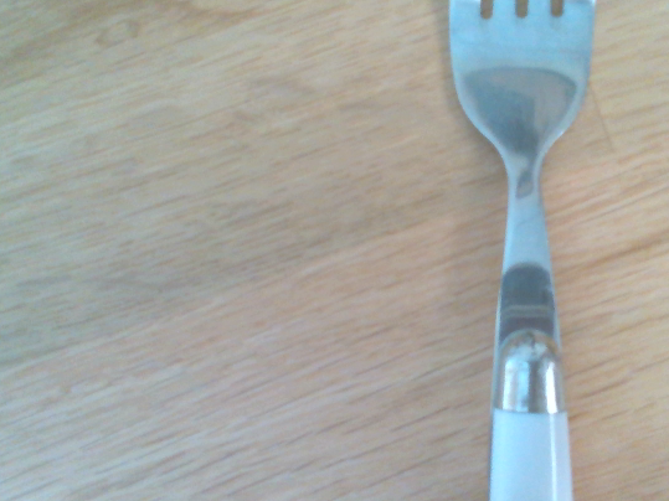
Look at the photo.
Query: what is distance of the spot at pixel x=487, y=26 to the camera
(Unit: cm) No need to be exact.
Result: Somewhere near 15 centimetres.
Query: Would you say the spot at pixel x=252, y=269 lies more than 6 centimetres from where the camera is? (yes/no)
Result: Yes.
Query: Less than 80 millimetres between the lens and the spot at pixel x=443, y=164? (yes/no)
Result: No.
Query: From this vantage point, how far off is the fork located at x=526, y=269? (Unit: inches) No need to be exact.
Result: Around 5 inches.
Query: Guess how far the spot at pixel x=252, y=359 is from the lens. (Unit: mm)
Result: Depth: 153 millimetres.
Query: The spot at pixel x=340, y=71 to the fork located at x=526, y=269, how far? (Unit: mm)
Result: That's roughly 55 millimetres.
